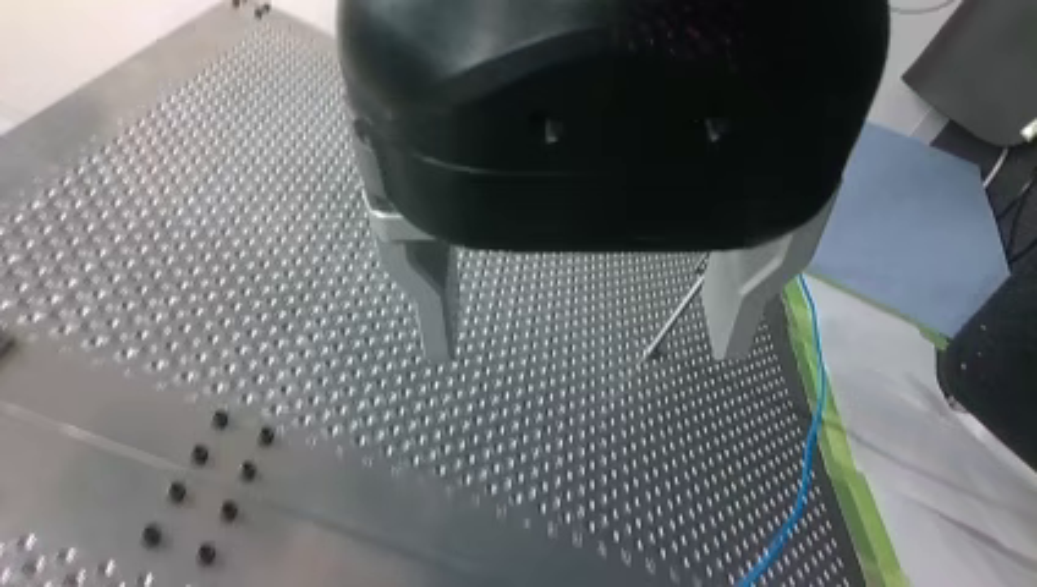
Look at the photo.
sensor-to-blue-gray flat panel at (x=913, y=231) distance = 134.1 centimetres.
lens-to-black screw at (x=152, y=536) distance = 40.4 centimetres.
